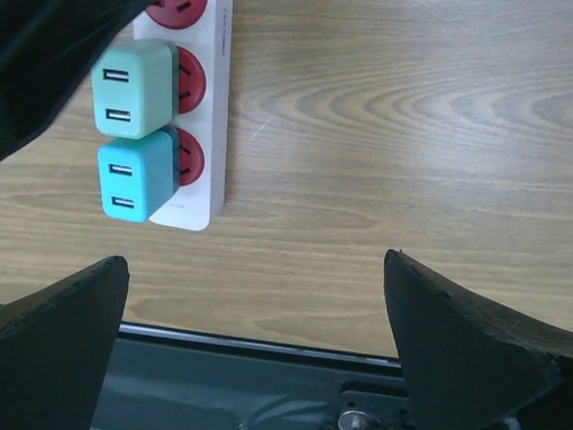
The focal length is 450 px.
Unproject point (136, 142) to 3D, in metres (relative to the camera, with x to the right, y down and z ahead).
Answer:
(-0.074, -0.036, 0.216)

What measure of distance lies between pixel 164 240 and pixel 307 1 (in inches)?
7.47

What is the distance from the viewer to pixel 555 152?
24.9 cm

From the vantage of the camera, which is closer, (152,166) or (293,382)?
(152,166)

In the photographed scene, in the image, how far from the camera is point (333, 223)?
0.294 metres

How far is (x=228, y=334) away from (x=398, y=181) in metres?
0.183

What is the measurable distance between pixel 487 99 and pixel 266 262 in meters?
0.173

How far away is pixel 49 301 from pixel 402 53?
0.211 m

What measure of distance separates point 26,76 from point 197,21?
131mm

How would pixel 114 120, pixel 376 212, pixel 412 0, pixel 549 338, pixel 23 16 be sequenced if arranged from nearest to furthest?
pixel 549 338 → pixel 23 16 → pixel 114 120 → pixel 412 0 → pixel 376 212

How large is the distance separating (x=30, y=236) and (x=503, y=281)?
1.150 ft

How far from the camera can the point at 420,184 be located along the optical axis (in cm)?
27.2

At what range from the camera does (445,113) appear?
0.250m

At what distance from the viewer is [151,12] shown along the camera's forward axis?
0.725 feet

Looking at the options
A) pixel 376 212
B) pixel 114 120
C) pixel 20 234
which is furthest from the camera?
pixel 20 234

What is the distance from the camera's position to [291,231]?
0.303m

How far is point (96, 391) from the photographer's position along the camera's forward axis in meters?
0.123

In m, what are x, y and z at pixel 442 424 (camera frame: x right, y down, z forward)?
(0.035, 0.047, 0.101)

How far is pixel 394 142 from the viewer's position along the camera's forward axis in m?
0.262

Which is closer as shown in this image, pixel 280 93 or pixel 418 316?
pixel 418 316

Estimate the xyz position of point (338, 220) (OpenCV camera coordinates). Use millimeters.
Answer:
(34, 4, 292)

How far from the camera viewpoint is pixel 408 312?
0.123 meters

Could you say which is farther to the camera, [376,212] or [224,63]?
[376,212]
